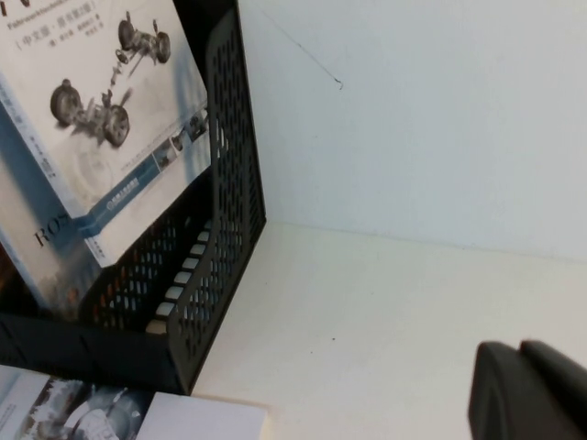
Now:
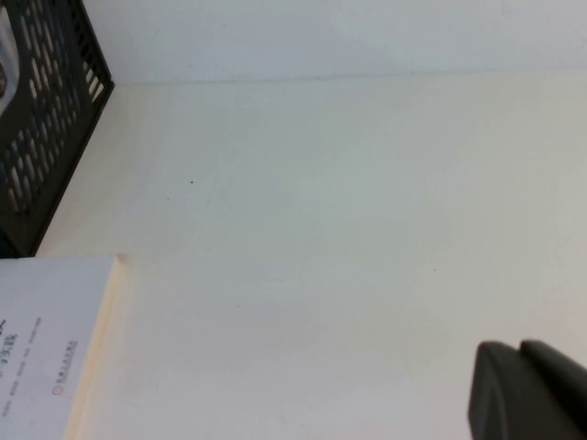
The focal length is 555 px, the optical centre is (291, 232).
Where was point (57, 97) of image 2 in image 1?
[229, 244]
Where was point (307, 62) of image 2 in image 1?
[450, 230]
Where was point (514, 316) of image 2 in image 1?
out of view
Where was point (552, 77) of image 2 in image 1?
out of view
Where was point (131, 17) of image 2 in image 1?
[297, 173]
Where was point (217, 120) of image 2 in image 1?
[360, 273]
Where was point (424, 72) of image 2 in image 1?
[564, 255]
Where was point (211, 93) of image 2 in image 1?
[354, 242]
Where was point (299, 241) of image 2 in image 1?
[437, 425]
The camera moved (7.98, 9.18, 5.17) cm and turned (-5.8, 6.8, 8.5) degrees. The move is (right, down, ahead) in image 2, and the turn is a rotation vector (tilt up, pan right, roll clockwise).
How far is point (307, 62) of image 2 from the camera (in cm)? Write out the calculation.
In image 1: (450, 230)
Lens distortion: small
Corrected for the turn = (450, 230) rotated by (5.8, -6.8, -8.5) degrees = (376, 156)
Parallax in y = 156 - 62 = 94 px
Pixels from centre = 156 - 232 = -76 px
Depth = (focal length * move down - pixels from centre * move ahead) / parallax = (555 * 9.18 - (-76) * 5.17) / 94 = (5094.9 - (-392.92)) / 94 = 5487.82 / 94 = 58.4 cm
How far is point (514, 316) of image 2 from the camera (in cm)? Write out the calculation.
In image 1: out of view, so can't triangulate
Depth ~ 39.4 cm
